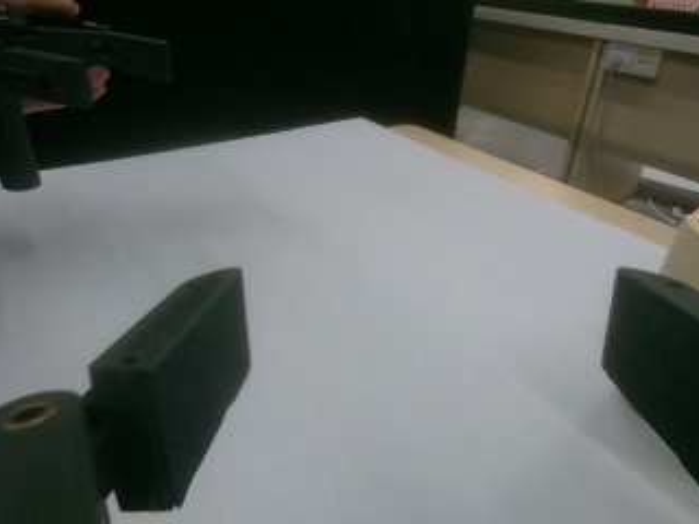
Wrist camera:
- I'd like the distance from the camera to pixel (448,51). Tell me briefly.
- Roughly 52.8 inches.
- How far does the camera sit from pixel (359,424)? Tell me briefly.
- Roughly 9.2 inches from the viewpoint.
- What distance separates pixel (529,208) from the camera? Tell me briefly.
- About 17.5 inches from the camera.
